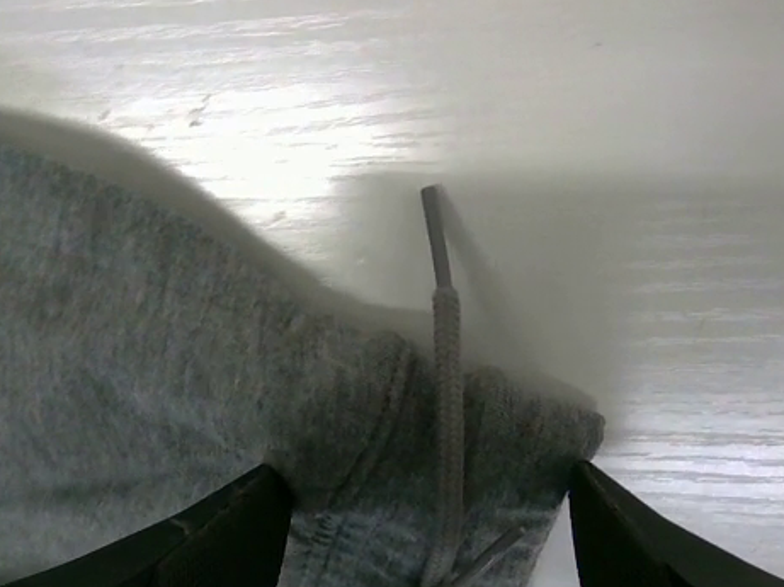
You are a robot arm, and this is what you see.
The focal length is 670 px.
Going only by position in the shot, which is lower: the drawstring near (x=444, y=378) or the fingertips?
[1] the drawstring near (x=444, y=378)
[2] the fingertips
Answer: [2]
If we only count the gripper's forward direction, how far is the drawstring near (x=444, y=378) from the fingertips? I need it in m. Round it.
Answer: 0.01 m.
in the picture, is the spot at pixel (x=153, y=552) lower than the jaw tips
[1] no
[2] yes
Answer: [2]
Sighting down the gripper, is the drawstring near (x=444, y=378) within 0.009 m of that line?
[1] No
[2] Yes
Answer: [1]
